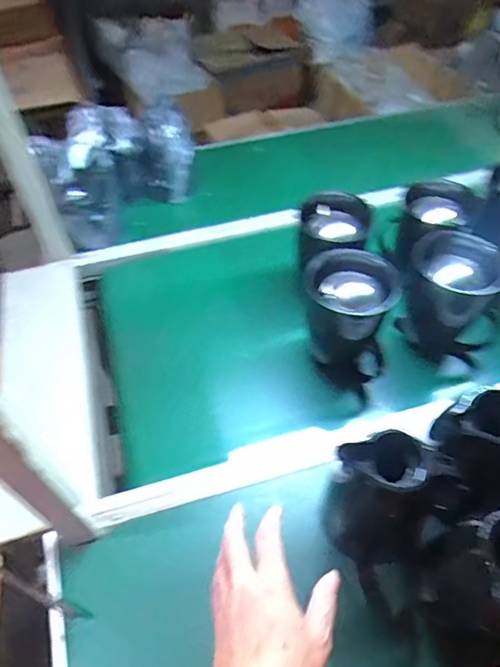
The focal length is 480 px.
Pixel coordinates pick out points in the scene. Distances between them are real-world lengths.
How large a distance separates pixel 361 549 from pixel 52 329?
2.056 ft

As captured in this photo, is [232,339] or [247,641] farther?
[232,339]

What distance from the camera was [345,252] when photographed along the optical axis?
70.5 cm

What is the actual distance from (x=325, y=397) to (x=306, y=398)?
0.031 metres

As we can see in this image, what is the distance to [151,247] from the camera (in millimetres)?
1034

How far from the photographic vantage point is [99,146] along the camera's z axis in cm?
87.8

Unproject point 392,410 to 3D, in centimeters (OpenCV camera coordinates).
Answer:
(22.5, 12.2, 76.0)

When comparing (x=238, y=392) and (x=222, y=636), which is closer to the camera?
(x=222, y=636)

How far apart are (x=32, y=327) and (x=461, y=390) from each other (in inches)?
29.07

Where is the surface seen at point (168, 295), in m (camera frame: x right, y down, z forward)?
(-0.170, -0.079, 1.001)

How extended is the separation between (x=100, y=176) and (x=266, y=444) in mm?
584

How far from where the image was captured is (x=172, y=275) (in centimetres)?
100.6

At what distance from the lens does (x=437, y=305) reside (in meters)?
0.742

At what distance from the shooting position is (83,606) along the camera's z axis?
0.582 meters

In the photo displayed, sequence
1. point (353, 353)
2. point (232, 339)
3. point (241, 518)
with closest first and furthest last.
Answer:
point (241, 518)
point (353, 353)
point (232, 339)

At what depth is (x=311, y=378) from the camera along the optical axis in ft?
2.554

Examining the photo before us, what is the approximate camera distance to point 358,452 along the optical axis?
1.699 feet

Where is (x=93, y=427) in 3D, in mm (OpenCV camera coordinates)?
(-253, 153, 777)

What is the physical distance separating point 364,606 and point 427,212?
1.911 feet

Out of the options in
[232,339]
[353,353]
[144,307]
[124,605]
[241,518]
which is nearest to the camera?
[241,518]

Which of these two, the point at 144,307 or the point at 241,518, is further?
the point at 144,307

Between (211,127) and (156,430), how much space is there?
1701 millimetres

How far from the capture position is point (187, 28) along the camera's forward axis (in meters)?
2.492
